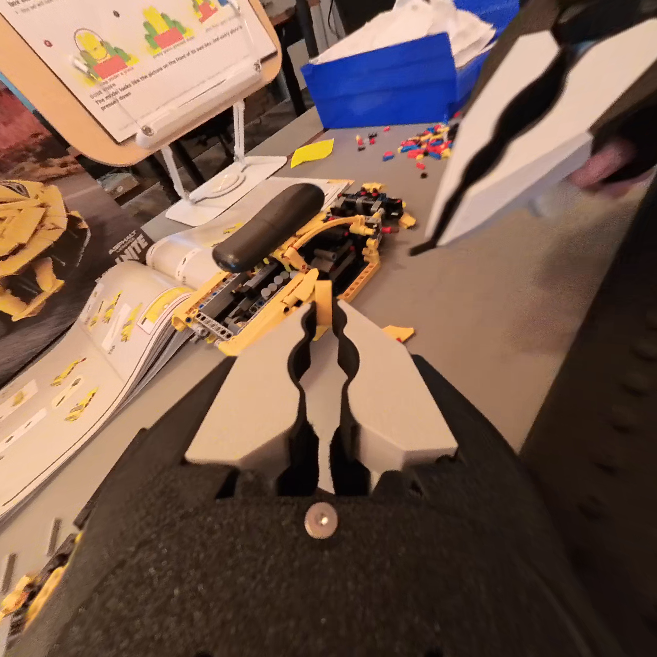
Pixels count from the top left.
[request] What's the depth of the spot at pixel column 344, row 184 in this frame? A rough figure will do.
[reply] 0.39 metres or so.
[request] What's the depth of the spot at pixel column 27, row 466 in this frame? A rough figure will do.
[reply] 0.24 metres or so.
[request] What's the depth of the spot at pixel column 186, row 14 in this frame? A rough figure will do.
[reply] 0.36 metres or so.
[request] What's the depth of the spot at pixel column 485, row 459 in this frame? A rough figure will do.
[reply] 0.06 metres or so.
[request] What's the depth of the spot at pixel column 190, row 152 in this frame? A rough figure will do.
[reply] 2.46 metres or so.
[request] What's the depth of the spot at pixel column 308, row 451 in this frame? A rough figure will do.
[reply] 0.18 metres or so.
